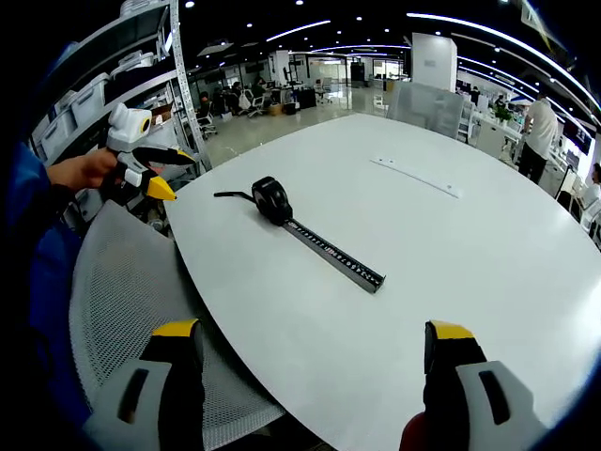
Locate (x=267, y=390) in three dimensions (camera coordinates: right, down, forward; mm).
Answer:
(-52, 203, 189)

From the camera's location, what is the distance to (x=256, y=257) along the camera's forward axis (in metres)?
0.346

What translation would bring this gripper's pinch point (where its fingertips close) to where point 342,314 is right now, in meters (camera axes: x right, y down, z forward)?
(0.043, 0.055, 0.133)

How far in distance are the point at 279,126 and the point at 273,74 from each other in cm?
267.4

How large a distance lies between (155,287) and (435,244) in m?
0.498

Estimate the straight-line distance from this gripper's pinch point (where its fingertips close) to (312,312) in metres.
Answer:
0.150

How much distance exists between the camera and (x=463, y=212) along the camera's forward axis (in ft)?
1.215

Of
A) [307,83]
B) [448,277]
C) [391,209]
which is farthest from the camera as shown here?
[307,83]

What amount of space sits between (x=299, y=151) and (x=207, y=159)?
0.705m

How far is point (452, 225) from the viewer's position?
34.6 centimetres

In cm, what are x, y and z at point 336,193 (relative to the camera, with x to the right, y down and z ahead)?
(6.6, -8.8, 45.9)

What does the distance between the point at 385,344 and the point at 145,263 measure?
40.0 centimetres

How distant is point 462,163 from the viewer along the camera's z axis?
1.778 feet

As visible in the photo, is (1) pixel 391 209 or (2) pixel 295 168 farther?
(2) pixel 295 168

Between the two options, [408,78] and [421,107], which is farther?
[408,78]

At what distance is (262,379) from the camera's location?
0.200 meters

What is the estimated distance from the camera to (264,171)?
58.1cm

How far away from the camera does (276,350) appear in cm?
22.9

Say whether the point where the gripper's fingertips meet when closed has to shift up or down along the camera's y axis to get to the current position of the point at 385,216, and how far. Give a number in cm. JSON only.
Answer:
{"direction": "up", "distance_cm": 9.1}

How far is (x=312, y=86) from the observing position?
4.628m

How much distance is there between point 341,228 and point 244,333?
0.250 m

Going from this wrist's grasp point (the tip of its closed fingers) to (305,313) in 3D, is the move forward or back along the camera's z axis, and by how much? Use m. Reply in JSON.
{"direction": "forward", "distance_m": 0.141}

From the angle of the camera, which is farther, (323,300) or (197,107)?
(197,107)

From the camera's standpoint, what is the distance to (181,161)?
314mm

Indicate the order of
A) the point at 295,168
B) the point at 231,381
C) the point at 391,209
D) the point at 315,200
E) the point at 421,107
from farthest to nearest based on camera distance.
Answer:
the point at 421,107 → the point at 295,168 → the point at 315,200 → the point at 391,209 → the point at 231,381

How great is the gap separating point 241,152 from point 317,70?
4277mm

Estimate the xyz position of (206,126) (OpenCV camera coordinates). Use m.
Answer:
(-2.482, -2.532, 3.900)
